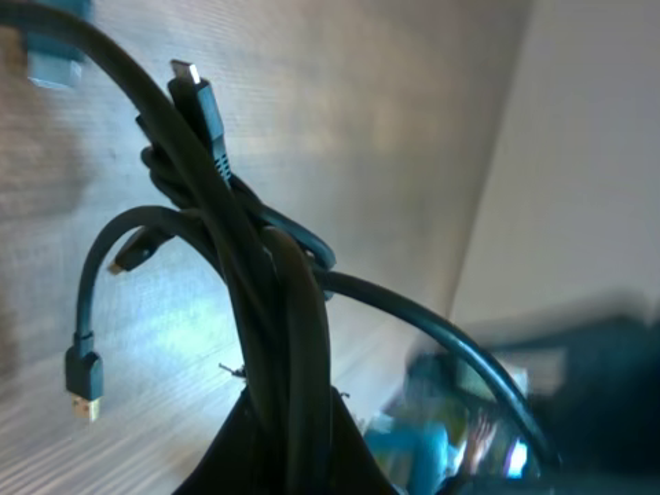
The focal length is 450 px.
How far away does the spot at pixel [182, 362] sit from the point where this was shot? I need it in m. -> 0.260m.
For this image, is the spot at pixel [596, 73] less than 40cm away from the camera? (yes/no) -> No.
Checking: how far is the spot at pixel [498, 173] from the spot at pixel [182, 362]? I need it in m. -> 0.666m.
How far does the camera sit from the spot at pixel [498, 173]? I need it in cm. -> 77.8cm.
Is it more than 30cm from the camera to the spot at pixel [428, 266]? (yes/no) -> Yes.
